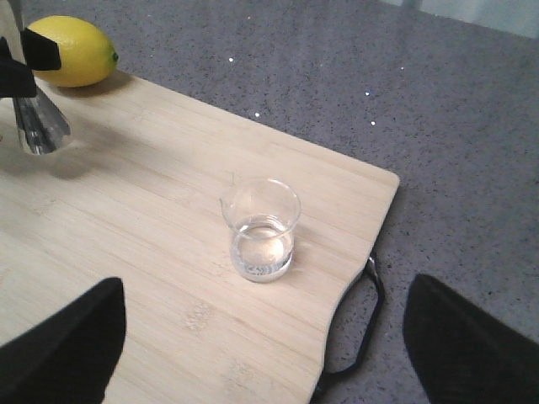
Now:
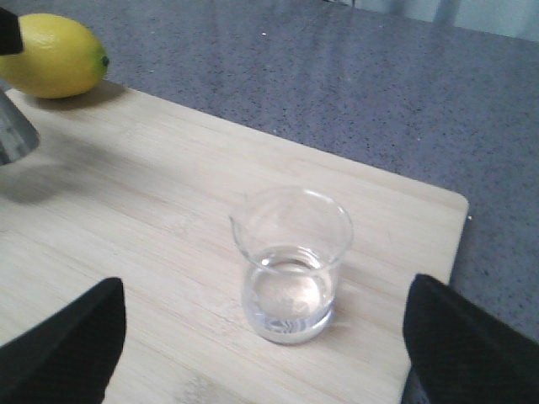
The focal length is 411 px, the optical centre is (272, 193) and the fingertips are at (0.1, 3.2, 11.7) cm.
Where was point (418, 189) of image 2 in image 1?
[363, 169]
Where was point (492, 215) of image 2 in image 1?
[420, 189]
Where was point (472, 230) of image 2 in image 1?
[403, 200]
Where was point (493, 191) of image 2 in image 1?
[424, 169]
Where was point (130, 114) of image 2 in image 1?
[137, 101]
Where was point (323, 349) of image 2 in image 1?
[284, 285]
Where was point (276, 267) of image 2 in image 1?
[252, 231]
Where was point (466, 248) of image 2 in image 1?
[395, 215]
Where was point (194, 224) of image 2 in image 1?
[195, 196]
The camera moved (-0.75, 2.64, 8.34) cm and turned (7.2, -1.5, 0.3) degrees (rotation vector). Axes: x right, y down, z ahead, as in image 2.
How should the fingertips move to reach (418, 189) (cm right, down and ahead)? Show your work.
Match in image 1: (363, 169)
Lens distortion: small
Corrected for the turn = (363, 169) rotated by (-7.2, 1.5, -0.3) degrees = (374, 220)
Parallax in x = 374 - 418 = -44 px
Pixels from centre = 374 - 272 = 102 px
Depth = (focal length * move right - pixels from centre * move ahead) / parallax = (411 * (-0.75) - 102 * 8.34) / (-44) = (-308.25 - 850.68) / (-44) = -1158.93 / (-44) = 26.3 cm
Right of the camera = (x - centre x) * depth / focal length = (418 - 272) * 26.3 / 411 = 9.3 cm
Down from the camera = (y - centre y) * depth / focal length = (189 - 193) * 26.3 / 411 = -0.3 cm
Offset = (right, down, depth) - fingertips = (9.3, -0.3, 26.3) - (0.1, 3.2, 11.7) = (9.2, -3.5, 14.6) cm
Would the fingertips close on that exact spot? no
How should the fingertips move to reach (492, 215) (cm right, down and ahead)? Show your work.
Match in image 1: (420, 189)
Lens distortion: small
Corrected for the turn = (420, 189) rotated by (-7.2, 1.5, -0.3) degrees = (433, 240)
Parallax in x = 433 - 492 = -59 px
Pixels from centre = 433 - 272 = 161 px
Depth = (focal length * move right - pixels from centre * move ahead) / parallax = (411 * (-0.75) - 161 * 8.34) / (-59) = (-308.25 - 1342.74) / (-59) = -1650.99 / (-59) = 28.0 cm
Right of the camera ~ 14.8 cm
Down from the camera ~ 1.5 cm
Offset = (right, down, depth) - fingertips = (14.8, 1.5, 28.0) - (0.1, 3.2, 11.7) = (14.7, -1.7, 16.3) cm
Would the fingertips close on that exact spot? no
